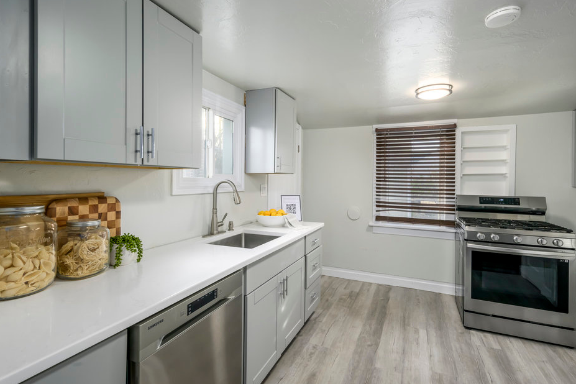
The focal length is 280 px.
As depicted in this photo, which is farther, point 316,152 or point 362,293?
point 316,152

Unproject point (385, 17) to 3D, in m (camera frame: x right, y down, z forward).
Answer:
(0.49, -0.88, 1.40)

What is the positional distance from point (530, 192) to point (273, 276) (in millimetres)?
3067

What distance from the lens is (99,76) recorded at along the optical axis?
1.14 meters

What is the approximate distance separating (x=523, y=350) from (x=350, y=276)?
6.40ft

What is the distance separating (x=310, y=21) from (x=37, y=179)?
1.47 meters

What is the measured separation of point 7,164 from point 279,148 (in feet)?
6.00

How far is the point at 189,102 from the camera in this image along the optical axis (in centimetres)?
160

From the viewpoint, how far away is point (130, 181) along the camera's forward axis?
1.66 meters

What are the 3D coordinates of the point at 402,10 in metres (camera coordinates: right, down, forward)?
(0.56, -0.87, 1.34)

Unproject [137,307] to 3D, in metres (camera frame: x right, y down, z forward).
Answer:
(-0.51, 0.39, 0.99)

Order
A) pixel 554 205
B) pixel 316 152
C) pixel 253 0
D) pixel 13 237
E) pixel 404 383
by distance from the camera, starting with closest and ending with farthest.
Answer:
pixel 13 237 < pixel 253 0 < pixel 404 383 < pixel 554 205 < pixel 316 152

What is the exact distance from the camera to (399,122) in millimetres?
3605

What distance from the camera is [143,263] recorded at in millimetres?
1501

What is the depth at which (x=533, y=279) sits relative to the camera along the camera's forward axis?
2.43 metres

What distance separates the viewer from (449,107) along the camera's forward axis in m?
2.91

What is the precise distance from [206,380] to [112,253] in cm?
75

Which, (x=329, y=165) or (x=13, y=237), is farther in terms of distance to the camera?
(x=329, y=165)

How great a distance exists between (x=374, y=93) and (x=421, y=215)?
1829 mm

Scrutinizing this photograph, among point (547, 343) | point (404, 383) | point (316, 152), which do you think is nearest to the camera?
point (404, 383)

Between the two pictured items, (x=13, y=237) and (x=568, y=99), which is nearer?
(x=13, y=237)

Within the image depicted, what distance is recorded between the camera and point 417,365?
2.14 metres

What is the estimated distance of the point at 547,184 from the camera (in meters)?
3.04
